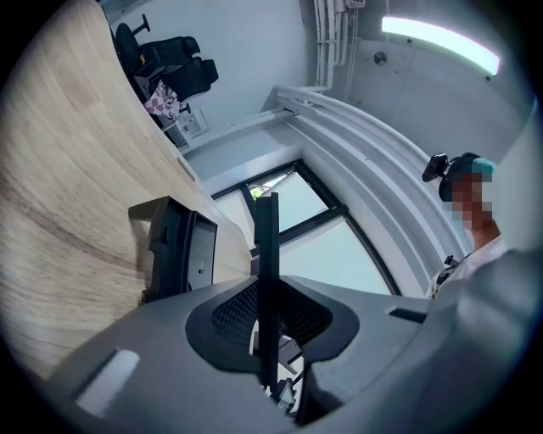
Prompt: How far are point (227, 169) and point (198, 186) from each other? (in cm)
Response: approximately 104.0 cm

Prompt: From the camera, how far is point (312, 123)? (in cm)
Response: approximately 147.4 cm

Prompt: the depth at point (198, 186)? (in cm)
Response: approximately 49.2 cm

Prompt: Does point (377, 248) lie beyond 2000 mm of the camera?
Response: no

